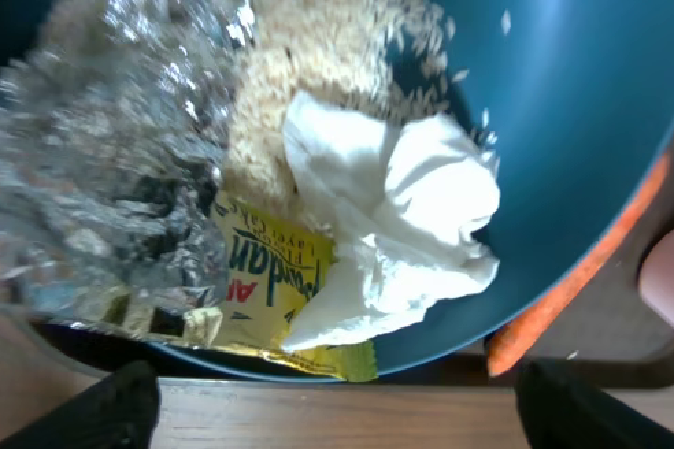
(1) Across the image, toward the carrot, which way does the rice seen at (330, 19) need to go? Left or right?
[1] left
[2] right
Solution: [2]
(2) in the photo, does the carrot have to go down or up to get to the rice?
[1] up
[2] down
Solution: [1]
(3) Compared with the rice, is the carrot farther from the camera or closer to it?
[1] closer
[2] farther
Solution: [2]
